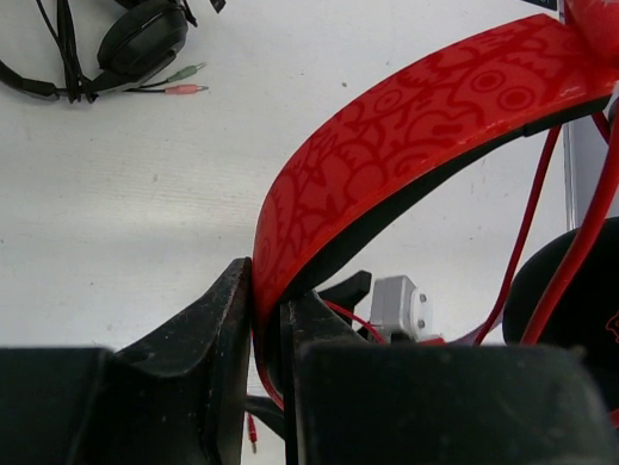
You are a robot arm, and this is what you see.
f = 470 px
Operator: Give me the depth of the black-padded earcups located at (593, 323).
A. 172 millimetres
B. 98 millimetres
Robot: A
Operator: If you stretched a string from the black-padded earcups located at (593, 323) straight to pixel (121, 156), how long would it be?
A. 879 millimetres
B. 92 millimetres
C. 196 millimetres
D. 415 millimetres
Robot: D
Operator: depth of pixel (137, 1)
A. 405 millimetres
B. 733 millimetres
Robot: A
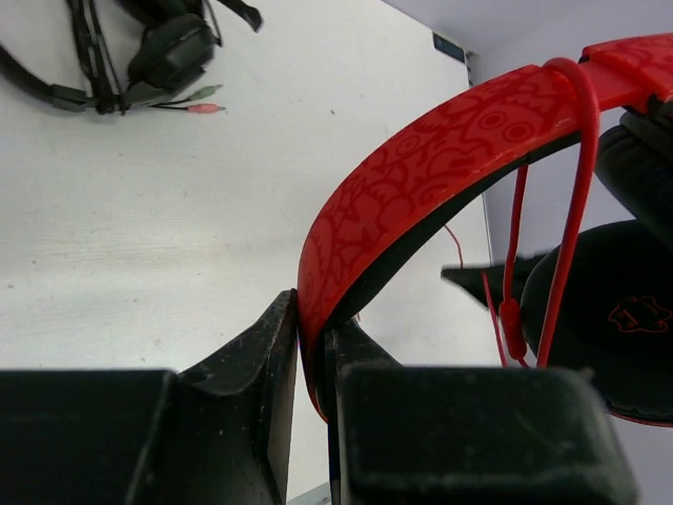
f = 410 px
Operator: Give me the depth of pixel (217, 276).
A. 441 millimetres
B. 315 millimetres
Robot: A
Operator: If you stretched a string from pixel (455, 44) straight to pixel (58, 394), how long would it be?
A. 1740 millimetres
B. 951 millimetres
Robot: B
Operator: depth of pixel (324, 33)
A. 582 millimetres
B. 1230 millimetres
Robot: A
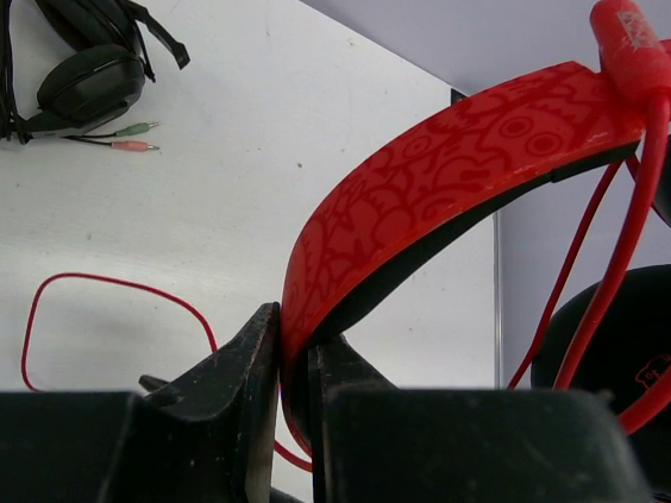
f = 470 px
Operator: Give me the depth of the black-padded earcup located at (632, 354).
A. 166 millimetres
B. 414 millimetres
C. 262 millimetres
Robot: A
Operator: If you stretched a string from pixel (426, 37) straight to pixel (69, 142), how long would it be?
A. 759 millimetres
B. 496 millimetres
Robot: B
Operator: depth of pixel (187, 32)
A. 286 millimetres
B. 499 millimetres
Robot: B
